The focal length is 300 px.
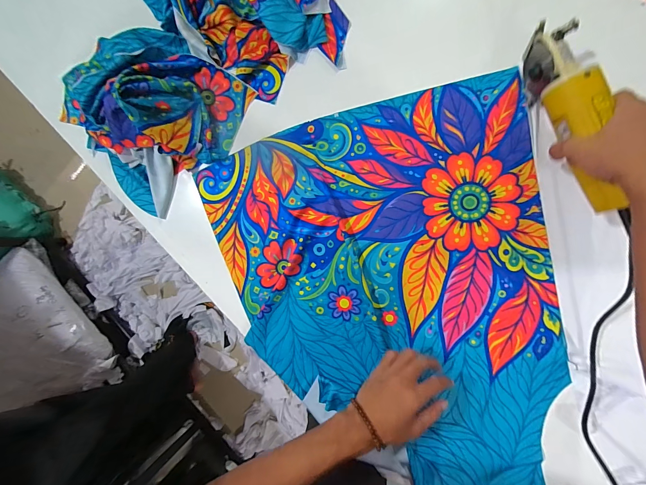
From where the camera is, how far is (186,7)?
0.493 metres

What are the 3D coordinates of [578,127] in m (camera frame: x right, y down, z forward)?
(0.306, -0.137, 0.356)

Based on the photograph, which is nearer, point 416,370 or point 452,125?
point 416,370

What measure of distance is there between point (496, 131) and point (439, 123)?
3.28 inches

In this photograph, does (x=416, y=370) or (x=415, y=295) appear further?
(x=415, y=295)

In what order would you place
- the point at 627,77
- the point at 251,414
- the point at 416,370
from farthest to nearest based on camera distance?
1. the point at 251,414
2. the point at 627,77
3. the point at 416,370

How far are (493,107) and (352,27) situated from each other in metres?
0.259

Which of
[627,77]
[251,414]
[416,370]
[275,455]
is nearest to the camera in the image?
[275,455]

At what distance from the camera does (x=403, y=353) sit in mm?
433

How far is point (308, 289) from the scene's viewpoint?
503 mm

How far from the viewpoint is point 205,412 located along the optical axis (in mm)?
1381

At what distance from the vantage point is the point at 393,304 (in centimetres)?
47.9

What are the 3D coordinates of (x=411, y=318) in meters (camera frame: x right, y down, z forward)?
(0.141, 0.120, 0.474)

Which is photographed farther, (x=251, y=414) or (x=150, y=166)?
(x=251, y=414)

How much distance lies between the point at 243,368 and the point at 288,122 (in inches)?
46.65

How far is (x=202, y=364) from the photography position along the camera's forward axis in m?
1.405

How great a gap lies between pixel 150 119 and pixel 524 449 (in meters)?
0.768

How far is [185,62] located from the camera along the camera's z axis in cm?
48.5

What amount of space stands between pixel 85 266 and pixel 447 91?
1.640m

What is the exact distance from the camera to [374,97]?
496 mm

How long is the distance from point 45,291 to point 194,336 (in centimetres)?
61.7

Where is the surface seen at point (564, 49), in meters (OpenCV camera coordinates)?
(0.305, -0.244, 0.376)

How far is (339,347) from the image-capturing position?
0.494 m
